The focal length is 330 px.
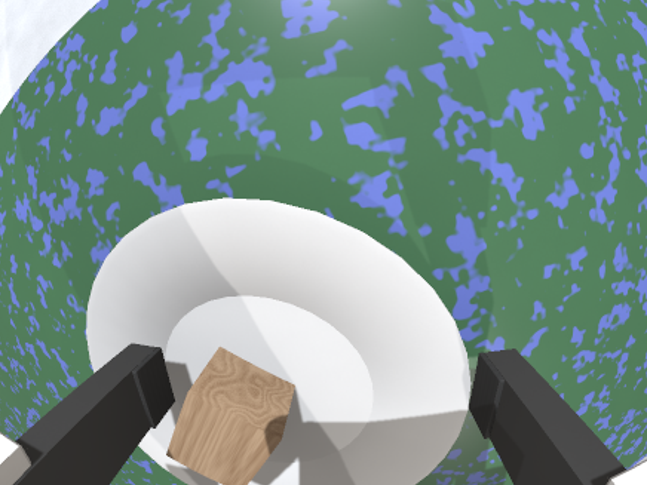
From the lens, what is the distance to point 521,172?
0.292ft

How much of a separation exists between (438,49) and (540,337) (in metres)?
0.108

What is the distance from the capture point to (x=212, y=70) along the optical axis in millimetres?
90

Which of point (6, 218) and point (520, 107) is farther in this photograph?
point (6, 218)

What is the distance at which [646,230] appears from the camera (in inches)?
3.43

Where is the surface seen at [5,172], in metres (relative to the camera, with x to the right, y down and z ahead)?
(-0.161, -0.033, 0.106)

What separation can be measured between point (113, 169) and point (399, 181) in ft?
0.328

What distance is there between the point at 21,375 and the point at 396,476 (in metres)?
0.231

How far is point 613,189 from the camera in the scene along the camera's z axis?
3.38 inches

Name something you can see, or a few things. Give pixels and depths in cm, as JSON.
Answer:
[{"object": "plate", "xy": [300, 331], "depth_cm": 10.3}, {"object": "block", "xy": [230, 420], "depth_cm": 8.2}]

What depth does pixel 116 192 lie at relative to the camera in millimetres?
102

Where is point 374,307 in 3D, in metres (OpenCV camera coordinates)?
(0.014, 0.019, 0.091)

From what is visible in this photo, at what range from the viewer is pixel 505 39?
0.079m

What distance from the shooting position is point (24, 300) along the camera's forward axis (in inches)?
4.78

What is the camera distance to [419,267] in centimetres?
9.9

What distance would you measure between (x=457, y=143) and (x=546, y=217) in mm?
41
